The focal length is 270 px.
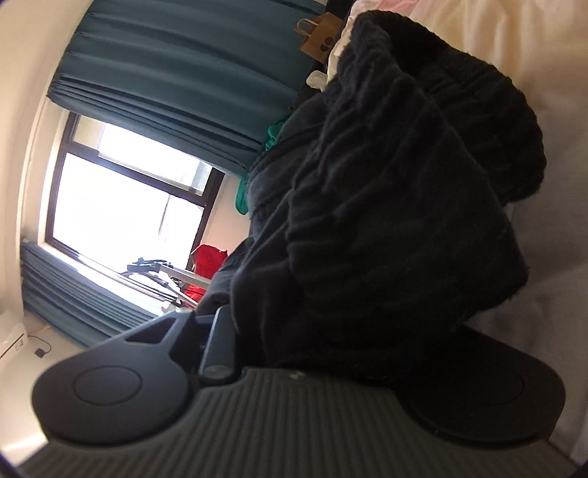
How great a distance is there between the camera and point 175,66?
4.691 feet

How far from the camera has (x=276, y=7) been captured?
142.1 centimetres

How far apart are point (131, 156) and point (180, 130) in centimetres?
56.1

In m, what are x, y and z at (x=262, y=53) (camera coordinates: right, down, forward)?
(-0.233, -1.116, 1.496)

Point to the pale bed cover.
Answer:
(533, 55)

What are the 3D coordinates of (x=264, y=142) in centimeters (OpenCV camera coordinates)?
(-20.9, -51.6, 162.1)

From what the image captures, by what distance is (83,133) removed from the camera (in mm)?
1625

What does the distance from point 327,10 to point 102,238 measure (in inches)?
95.57

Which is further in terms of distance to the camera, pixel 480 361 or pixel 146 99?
pixel 146 99

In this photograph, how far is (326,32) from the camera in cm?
123.1

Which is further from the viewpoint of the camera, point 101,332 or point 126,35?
point 101,332

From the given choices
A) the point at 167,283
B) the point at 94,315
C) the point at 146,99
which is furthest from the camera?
the point at 94,315

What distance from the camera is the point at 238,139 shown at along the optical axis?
1.61m

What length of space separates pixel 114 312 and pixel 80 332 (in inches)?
21.86

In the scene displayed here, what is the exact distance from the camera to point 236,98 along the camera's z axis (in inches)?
60.79

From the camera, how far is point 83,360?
46 millimetres

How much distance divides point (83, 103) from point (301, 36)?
1.60 meters

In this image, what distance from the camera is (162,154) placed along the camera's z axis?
69.23 inches
